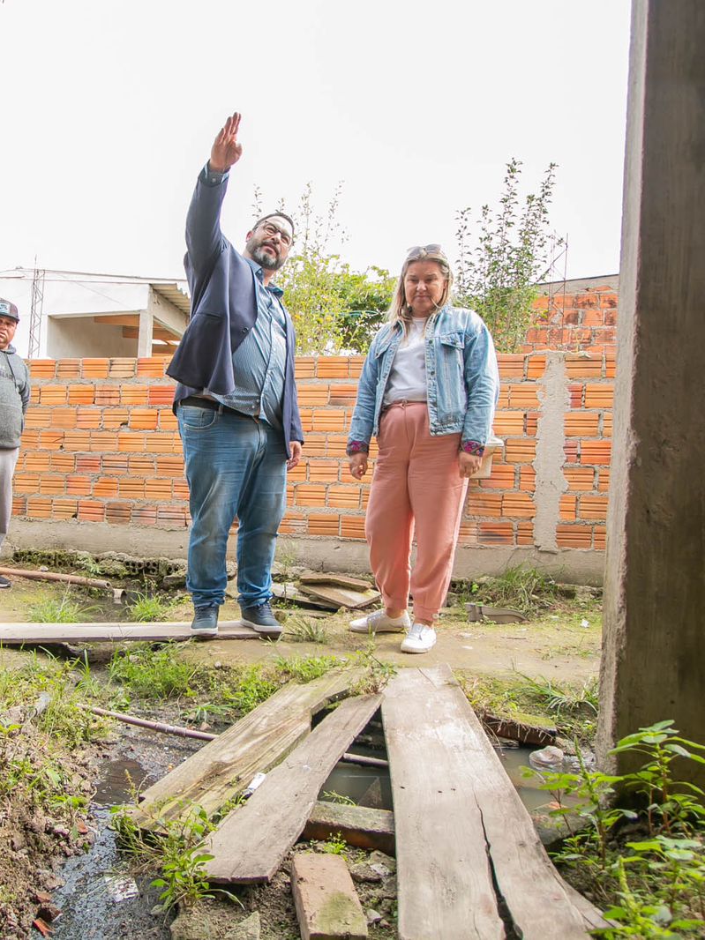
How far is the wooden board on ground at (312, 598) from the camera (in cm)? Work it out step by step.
Edge pixels: (272, 587), (345, 607)
Real span ≈ 43.7 cm
Span in the image = sqrt((345 - 272)^2 + (607 - 587)^2) = 76 px
Focal length ≈ 730 px
Distance = focal length * real span / span in the image = 730 * 43.7 / 76 = 419.8 cm
